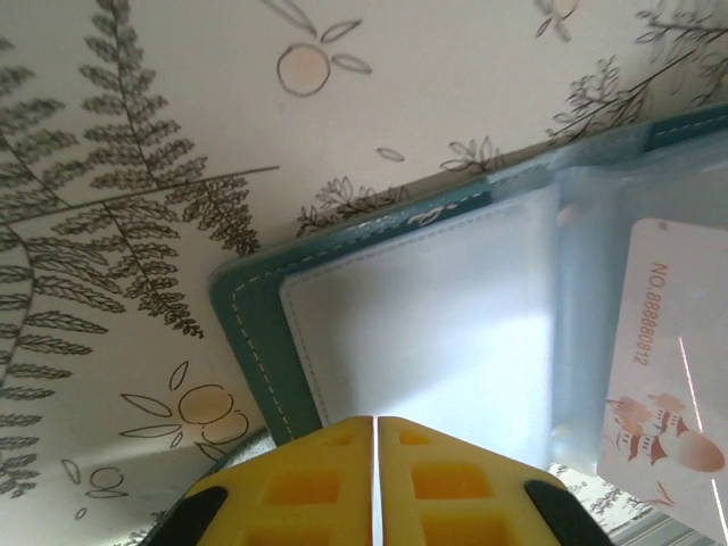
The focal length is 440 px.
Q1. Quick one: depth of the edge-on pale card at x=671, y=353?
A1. 9.9 cm

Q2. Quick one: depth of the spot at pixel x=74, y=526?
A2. 9.1 cm

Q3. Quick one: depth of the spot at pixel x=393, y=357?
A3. 9.7 cm

